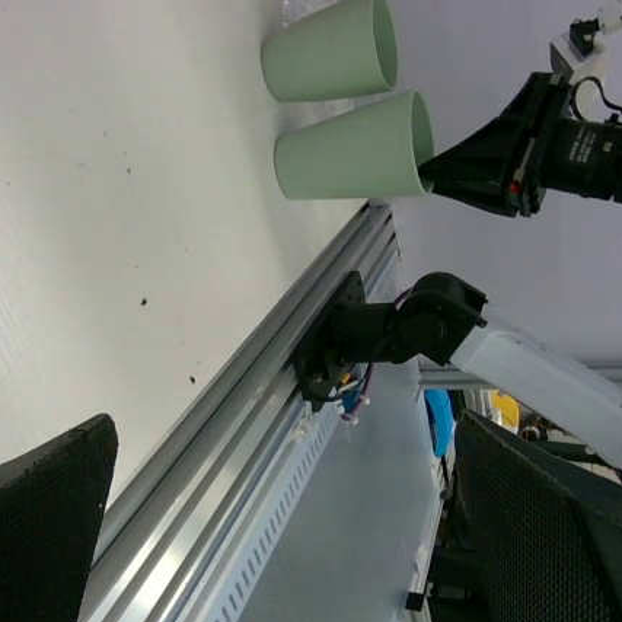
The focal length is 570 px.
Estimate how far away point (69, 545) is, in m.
0.118
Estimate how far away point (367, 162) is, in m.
0.470
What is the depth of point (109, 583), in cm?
31.9
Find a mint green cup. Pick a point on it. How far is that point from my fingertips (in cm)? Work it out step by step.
Where the fingertips would meet: pixel (279, 423), depth: about 14.9 cm
Mint green cup: pixel (338, 54), depth: about 45.7 cm
Ahead = object depth - fingertip depth = 45.7 - 14.9 = 30.8 cm
Right of the fingertips: about 4.4 cm
Down from the fingertips: about -25.8 cm
Straight-line distance = sqrt(ahead^2 + right^2 + down^2) = sqrt(30.8^2 + 4.4^2 + (-25.8)^2) = 40.4 cm
